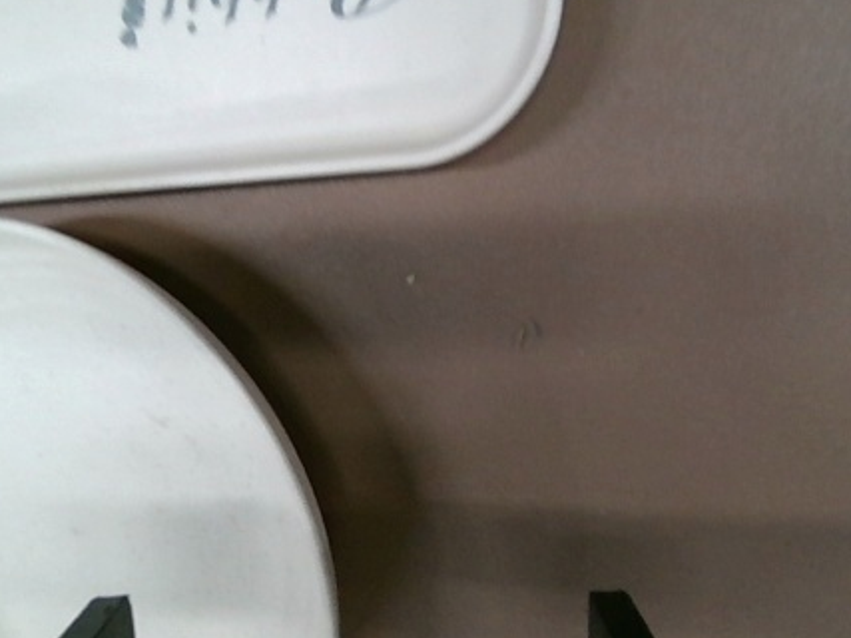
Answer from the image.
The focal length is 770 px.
**Direction in the image for moving the tray at [130, 24] to the plate at [32, 503]? Answer up or down.**
down

**As seen from the wrist camera, should the tray at [130, 24] be pushed left or right so that it lines up with the gripper?**
right

**For lining up with the plate at [32, 503], which lateral direction is correct for the gripper?**
left

